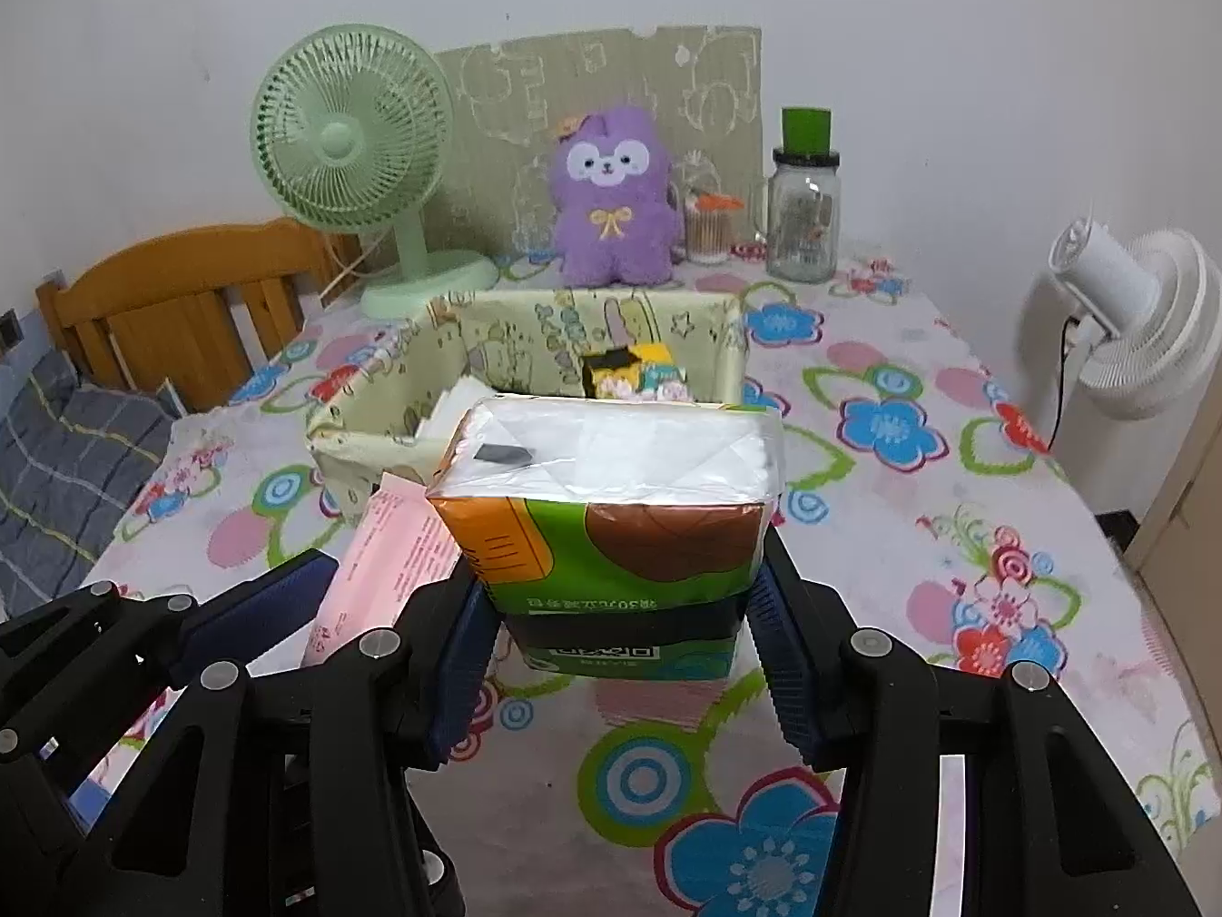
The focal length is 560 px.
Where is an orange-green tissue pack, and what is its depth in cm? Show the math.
Pixel: (610, 527)
Opposite edges: (451, 530), (760, 545)
Apparent span = sqrt((760 - 451)**2 + (545 - 530)**2) = 309 px
Actual span ~ 4.8 cm
Depth = focal length * actual span / apparent span = 560 * 4.8 / 309 = 8.7 cm
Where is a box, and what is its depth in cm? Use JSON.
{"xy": [519, 339], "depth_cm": 34.8}
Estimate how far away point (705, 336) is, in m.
0.326
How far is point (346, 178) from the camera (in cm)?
45.2
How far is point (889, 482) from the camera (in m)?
0.311
